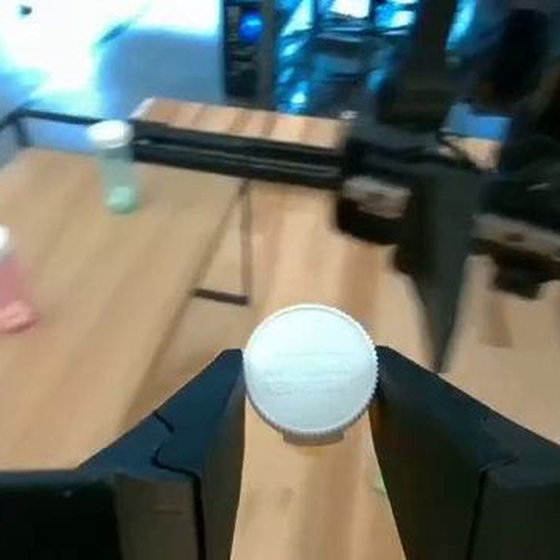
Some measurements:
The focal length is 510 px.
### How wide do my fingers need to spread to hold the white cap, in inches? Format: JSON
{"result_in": 1.1}

